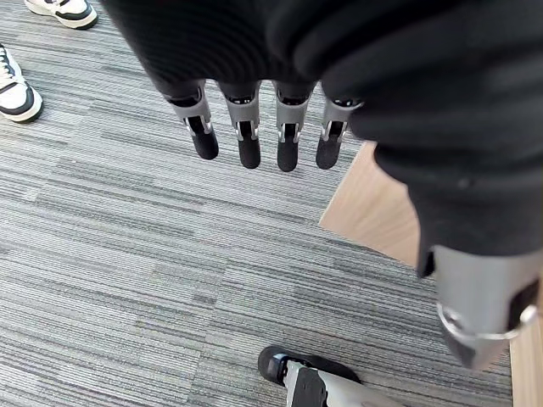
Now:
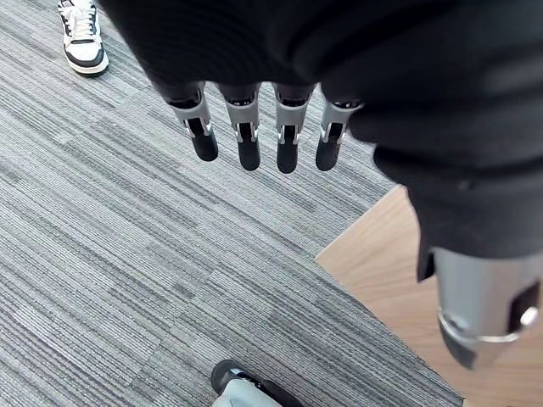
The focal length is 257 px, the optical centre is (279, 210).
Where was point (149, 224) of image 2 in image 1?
[147, 248]
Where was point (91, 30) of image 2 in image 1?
[9, 73]
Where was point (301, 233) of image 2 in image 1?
[298, 203]
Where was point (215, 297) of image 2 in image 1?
[236, 294]
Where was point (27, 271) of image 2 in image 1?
[53, 334]
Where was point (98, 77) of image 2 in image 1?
[38, 118]
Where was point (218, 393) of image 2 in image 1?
[270, 380]
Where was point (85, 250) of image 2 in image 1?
[97, 295]
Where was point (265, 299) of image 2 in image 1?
[284, 279]
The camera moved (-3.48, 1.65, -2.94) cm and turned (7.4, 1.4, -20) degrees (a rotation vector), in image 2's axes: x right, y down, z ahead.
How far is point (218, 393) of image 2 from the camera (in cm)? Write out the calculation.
Match in image 1: (270, 380)
Lens distortion: small
Without the rotation = (270, 380) rotated by (-7.4, -1.4, 20) degrees = (193, 416)
Disparity in x = 193 - 218 = -25 px
Pixels from centre = 193 - 279 = -86 px
Depth = (focal length * move right - pixels from centre * move ahead) / disparity = (257 * (-3.48) - (-86) * (-2.94)) / (-25) = (-894.36 - 252.84) / (-25) = -1147.2 / (-25) = 45.9 cm
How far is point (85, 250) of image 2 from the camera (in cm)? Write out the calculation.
Match in image 1: (97, 295)
Lens distortion: small
Without the rotation = (97, 295) rotated by (-7.4, -1.4, 20) degrees = (55, 261)
Disparity in x = 55 - 85 = -30 px
Pixels from centre = 55 - 279 = -224 px
Depth = (focal length * move right - pixels from centre * move ahead) / disparity = (257 * (-3.48) - (-224) * (-2.94)) / (-30) = (-894.36 - 658.56) / (-30) = -1552.92 / (-30) = 51.8 cm
